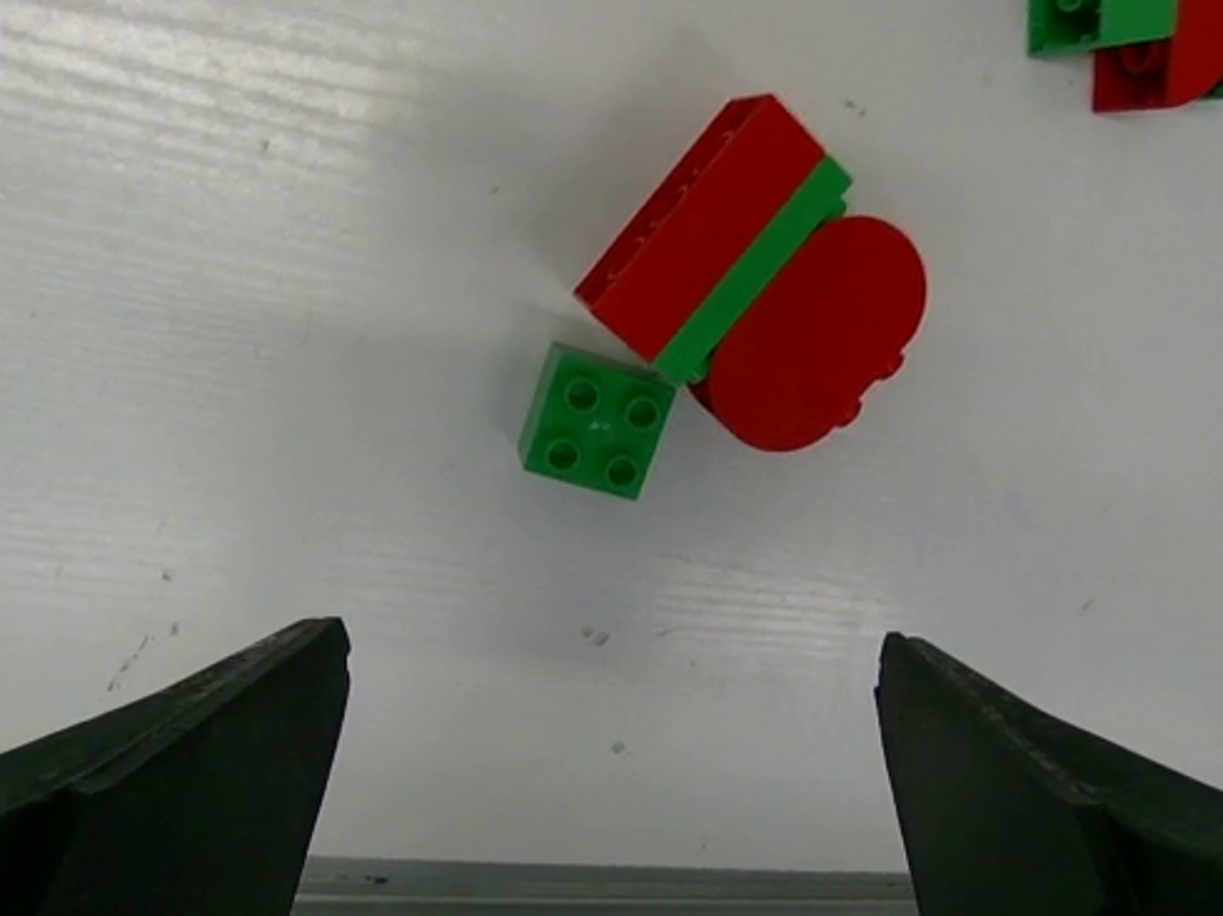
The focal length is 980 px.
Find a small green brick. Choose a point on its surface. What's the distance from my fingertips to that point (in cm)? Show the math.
Where the fingertips would meet: at (606, 650), depth ≈ 14.9 cm
Small green brick: at (597, 420), depth ≈ 24.8 cm
Ahead = object depth - fingertip depth = 24.8 - 14.9 = 9.9 cm
Right of the fingertips ≈ -0.6 cm
Down from the fingertips ≈ -4.7 cm
Distance = √(ahead² + right² + down²) = √(9.9² + (-0.6)² + (-4.7)²) = 11.0 cm
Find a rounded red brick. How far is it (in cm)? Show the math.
Position in the image: (817, 345)
Edges: (741, 437), (908, 239)
Span in pixels = √((908 - 741)² + (437 - 239)²) = 259 px
Physical span ≈ 6.2 cm
Depth = focal length · physical span / span in pixels = 980 · 6.2 / 259 = 23.5 cm
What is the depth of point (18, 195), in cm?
22.2
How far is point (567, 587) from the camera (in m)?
0.284
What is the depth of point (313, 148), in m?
0.230
